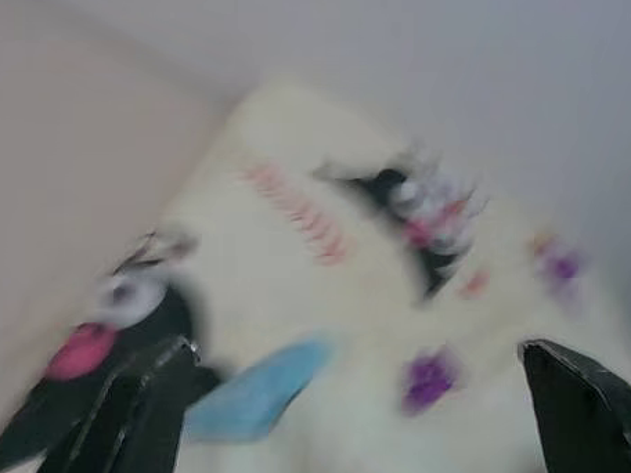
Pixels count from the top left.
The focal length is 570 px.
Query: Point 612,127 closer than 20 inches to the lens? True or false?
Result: false
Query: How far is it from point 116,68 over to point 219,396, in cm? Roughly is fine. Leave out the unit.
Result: 63
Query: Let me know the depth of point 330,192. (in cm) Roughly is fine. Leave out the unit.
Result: 67
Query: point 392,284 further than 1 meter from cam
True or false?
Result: false
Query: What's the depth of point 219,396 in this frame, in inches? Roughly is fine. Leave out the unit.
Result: 11
